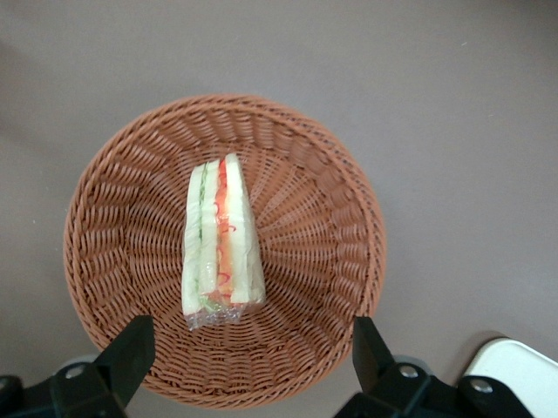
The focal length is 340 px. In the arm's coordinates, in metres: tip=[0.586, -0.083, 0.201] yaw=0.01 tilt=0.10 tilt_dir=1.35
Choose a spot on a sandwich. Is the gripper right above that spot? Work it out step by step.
Sandwich: at (221, 238)
Spot straight below the gripper: (263, 265)
Error right in the picture: about -0.031 m
Error up in the picture: about 0.027 m
Picture right, in the arm's axes = (cos(yaw), sin(yaw)) = (cos(0.01), sin(0.01)) = (1.000, 0.010)
Picture up, in the arm's axes = (-sin(yaw), cos(yaw)) = (-0.010, 1.000)
Move = error right * picture right + error up * picture up = -0.031 * (1.000, 0.010) + 0.027 * (-0.010, 1.000) = (-0.031, 0.027) m
Target = tip + move = (0.586, -0.083) + (-0.031, 0.027) = (0.555, -0.056) m
Distance to move = sqrt((-0.031)^2 + 0.027^2) = 0.041 m
Lined up (within 0.02 m)? 0.041 >= 0.02, so no
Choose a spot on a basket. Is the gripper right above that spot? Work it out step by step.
Basket: at (122, 165)
Spot straight below the gripper: (263, 265)
Error right in the picture: about -0.128 m
Error up in the picture: about 0.088 m
Picture right, in the arm's axes = (cos(yaw), sin(yaw)) = (cos(0.01), sin(0.01)) = (1.000, 0.010)
Picture up, in the arm's axes = (-sin(yaw), cos(yaw)) = (-0.010, 1.000)
Move = error right * picture right + error up * picture up = -0.128 * (1.000, 0.010) + 0.088 * (-0.010, 1.000) = (-0.129, 0.087) m
Target = tip + move = (0.586, -0.083) + (-0.129, 0.087) = (0.457, 0.004) m
Distance to move = sqrt((-0.129)^2 + 0.087^2) = 0.156 m
Lined up (within 0.02 m)? 0.156 >= 0.02, so no
